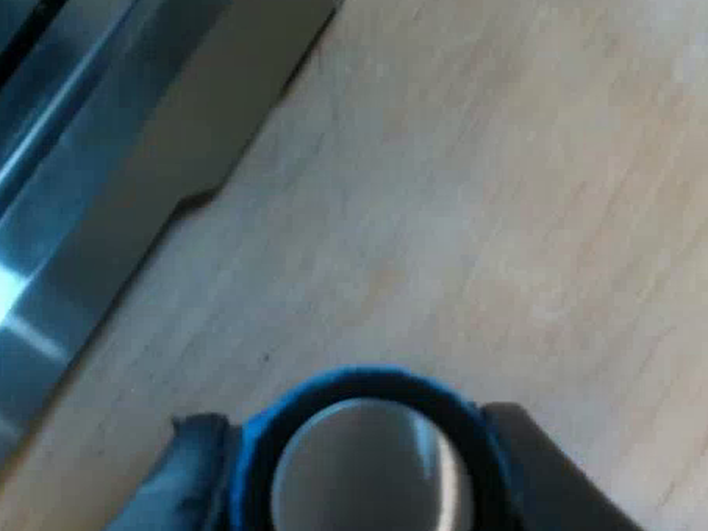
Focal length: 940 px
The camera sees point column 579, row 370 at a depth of 22.9 centimeters.
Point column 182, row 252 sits 23.7 centimeters from the camera.
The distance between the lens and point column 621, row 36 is 25.8 centimeters.
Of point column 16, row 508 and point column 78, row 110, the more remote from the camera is point column 16, row 508.
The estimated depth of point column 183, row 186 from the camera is 21.2 centimeters.
